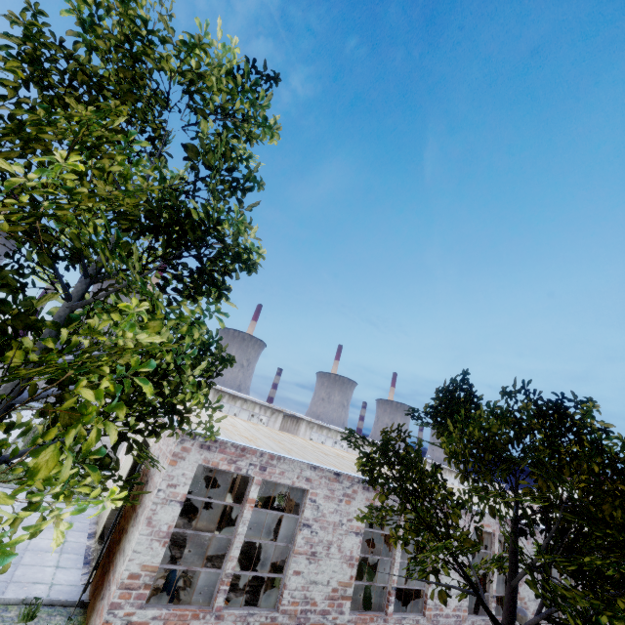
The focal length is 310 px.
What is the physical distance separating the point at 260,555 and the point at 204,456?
10.5 metres

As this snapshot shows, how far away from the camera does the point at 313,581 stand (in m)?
9.45

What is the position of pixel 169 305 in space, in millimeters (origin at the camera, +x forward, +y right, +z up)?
(4828, -2210, 113)

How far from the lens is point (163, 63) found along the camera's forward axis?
488 centimetres

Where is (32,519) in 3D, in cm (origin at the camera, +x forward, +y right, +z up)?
(1230, -1102, -813)

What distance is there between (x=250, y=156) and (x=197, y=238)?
325 centimetres

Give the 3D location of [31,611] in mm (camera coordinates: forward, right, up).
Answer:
(7469, -6710, -7154)

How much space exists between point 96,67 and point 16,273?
2.83m

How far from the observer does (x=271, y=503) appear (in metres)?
19.7

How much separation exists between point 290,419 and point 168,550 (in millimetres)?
24665

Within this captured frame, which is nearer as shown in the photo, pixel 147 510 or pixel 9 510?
pixel 147 510

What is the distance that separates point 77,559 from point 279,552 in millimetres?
6933

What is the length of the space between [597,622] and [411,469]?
10.9 feet

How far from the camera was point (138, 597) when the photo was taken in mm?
7215

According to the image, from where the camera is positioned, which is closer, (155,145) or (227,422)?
(155,145)

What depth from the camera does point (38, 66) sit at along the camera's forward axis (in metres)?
4.12

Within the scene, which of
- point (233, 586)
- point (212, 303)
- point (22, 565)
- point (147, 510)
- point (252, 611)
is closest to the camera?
point (212, 303)

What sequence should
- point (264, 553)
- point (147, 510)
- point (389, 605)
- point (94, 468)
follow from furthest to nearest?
1. point (264, 553)
2. point (389, 605)
3. point (147, 510)
4. point (94, 468)

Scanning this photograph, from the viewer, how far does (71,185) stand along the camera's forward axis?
3352mm

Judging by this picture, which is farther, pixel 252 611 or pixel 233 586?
pixel 233 586

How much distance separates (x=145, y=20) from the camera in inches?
152

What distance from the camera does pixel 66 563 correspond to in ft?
33.2

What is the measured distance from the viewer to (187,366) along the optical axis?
5.50 m
